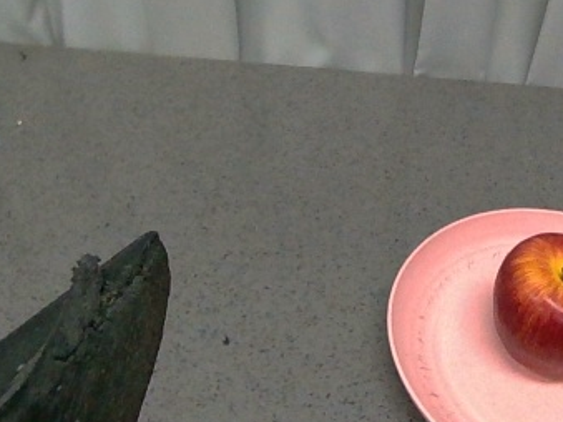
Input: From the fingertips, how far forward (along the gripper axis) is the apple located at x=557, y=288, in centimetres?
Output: 20.9 cm ahead.
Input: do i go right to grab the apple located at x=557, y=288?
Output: Yes
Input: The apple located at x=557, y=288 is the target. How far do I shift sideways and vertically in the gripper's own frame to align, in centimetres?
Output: It's 9.4 cm to the right and 20.1 cm down in the gripper's frame.
